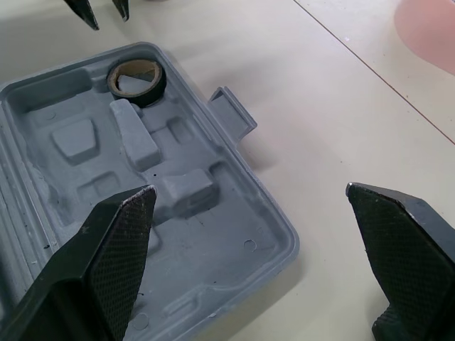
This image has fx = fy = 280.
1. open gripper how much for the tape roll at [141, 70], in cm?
4.3 cm
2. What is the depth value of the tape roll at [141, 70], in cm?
22.4 cm
